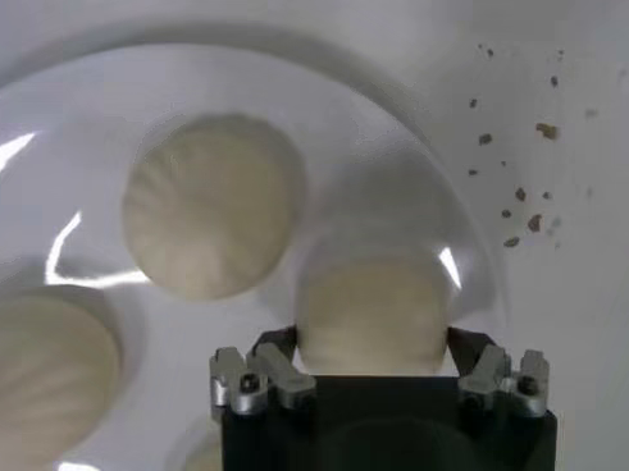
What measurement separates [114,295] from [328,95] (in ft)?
0.495

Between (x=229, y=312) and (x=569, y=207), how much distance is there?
0.707 feet

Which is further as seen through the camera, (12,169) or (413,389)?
(12,169)

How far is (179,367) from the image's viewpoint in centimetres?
23.6

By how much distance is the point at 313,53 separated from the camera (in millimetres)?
230

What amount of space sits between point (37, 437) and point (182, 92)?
164mm

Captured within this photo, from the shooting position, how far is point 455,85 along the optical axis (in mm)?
237

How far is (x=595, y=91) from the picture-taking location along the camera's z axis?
243mm

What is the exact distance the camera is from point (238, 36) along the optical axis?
0.226 m

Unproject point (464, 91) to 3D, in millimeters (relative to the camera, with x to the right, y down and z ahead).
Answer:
(88, -84, 238)

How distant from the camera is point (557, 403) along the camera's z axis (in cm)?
26.3

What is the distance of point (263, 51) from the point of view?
0.748 ft

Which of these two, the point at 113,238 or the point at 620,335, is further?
the point at 620,335

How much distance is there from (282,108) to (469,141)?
11.2 centimetres

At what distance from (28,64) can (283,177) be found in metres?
0.137

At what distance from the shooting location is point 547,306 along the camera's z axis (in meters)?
0.255

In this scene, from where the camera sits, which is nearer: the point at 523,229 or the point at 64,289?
the point at 64,289

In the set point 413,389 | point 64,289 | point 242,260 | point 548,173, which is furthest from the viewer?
point 548,173

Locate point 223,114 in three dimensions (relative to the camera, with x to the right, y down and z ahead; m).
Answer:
(-0.045, -0.060, 0.213)

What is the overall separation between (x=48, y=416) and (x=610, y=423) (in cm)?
33.0

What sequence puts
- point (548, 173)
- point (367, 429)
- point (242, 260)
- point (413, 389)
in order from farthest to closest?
point (548, 173) → point (242, 260) → point (413, 389) → point (367, 429)

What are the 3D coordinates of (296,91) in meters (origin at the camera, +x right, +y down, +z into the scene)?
(-0.009, -0.071, 0.209)

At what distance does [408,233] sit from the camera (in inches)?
8.99
